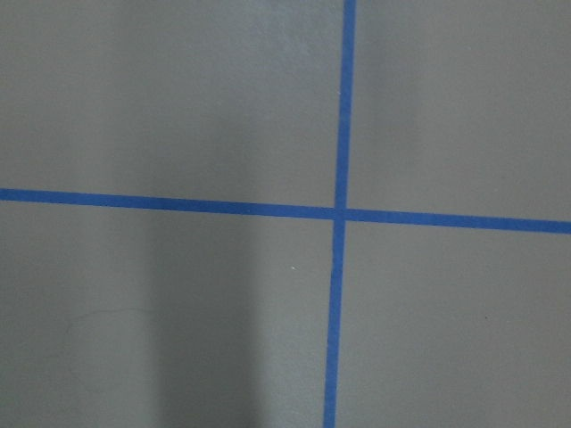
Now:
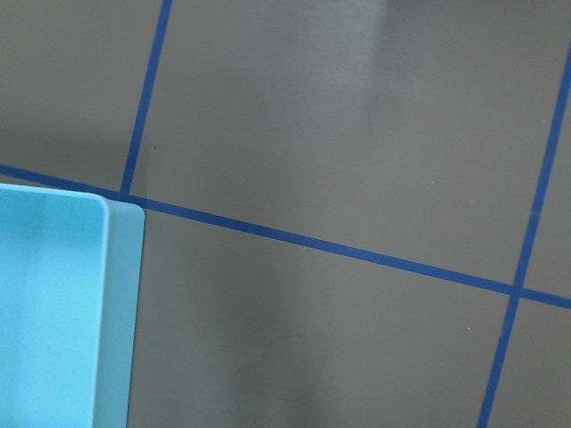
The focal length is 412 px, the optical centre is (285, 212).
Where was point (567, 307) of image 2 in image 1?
[403, 222]
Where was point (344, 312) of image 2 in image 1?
[149, 273]
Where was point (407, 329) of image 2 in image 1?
[224, 280]
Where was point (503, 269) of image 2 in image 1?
[321, 192]
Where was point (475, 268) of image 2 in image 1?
[288, 196]
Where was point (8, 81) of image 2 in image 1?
out of view
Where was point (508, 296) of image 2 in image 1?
[331, 222]
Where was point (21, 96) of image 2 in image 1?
out of view
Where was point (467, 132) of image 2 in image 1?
[248, 39]
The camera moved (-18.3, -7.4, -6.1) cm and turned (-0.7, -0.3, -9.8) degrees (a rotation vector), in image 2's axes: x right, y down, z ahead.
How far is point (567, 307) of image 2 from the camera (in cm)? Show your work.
Same point in image 1: (403, 222)
Lens distortion: small
With the camera's turn undone = (403, 222) rotated by (0.7, 0.3, 9.8) degrees = (402, 237)
Disparity in x = 402 − 567 = -165 px
Pixels from centre = 402 − 285 = 117 px
Depth = (focal length × move right − pixels from centre × move ahead) ÷ disparity = (412 × (-18.3) − 117 × (-6.1)) ÷ (-165) = (-7539.6 − (-713.7)) ÷ (-165) = -6825.9 ÷ (-165) = 41.4 cm
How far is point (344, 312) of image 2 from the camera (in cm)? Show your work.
Same point in image 1: (149, 273)
Lens distortion: small
With the camera's turn undone = (149, 273) rotated by (0.7, 0.3, 9.8) degrees = (144, 244)
Disparity in x = 144 − 344 = -200 px
Pixels from centre = 144 − 285 = -141 px
Depth = (focal length × move right − pixels from centre × move ahead) ÷ disparity = (412 × (-18.3) − (-141) × (-6.1)) ÷ (-200) = (-7539.6 − 860.1) ÷ (-200) = -8399.7 ÷ (-200) = 42.0 cm
